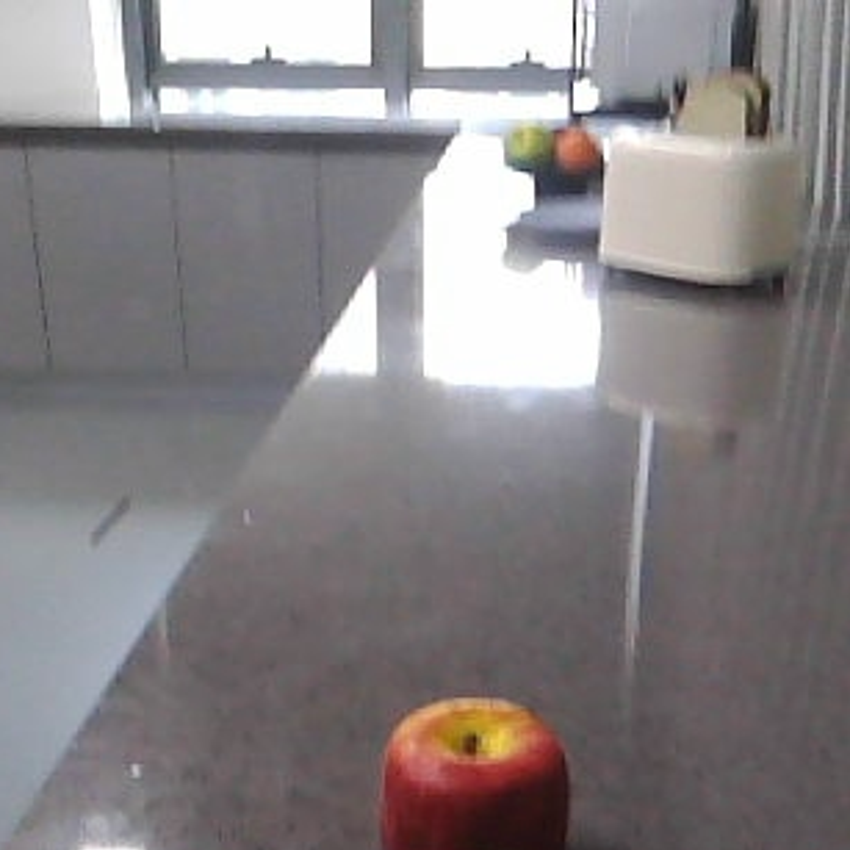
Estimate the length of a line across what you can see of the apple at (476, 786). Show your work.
Real size ≈ 6.4 cm
Endpoints: (380, 786), (568, 786)
Size in pixels = 568 − 380 = 188 px
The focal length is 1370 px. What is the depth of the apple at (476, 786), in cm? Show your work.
Distance = focal length × real size ÷ size in pixels = 1370 × 6.4 ÷ 188 = 46.6 cm
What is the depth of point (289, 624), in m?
0.697
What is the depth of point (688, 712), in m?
0.612
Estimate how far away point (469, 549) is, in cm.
79.5
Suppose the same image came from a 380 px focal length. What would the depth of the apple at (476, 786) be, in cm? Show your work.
Distance = focal length × real size ÷ size in pixels = 380 × 6.4 ÷ 188 = 12.9 cm
